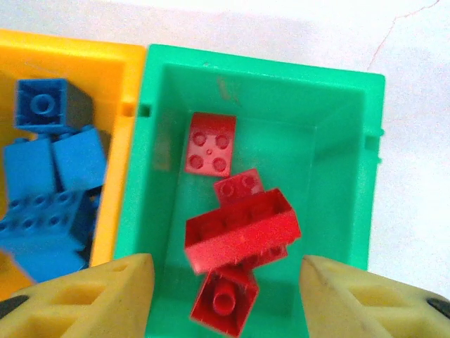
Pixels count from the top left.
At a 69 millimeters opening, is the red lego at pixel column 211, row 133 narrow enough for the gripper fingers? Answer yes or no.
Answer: Yes.
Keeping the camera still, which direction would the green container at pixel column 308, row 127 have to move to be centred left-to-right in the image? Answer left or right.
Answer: Left.
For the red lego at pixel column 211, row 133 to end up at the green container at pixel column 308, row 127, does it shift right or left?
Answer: Right.
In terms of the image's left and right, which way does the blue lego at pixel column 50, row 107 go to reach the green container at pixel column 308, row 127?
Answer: Right.
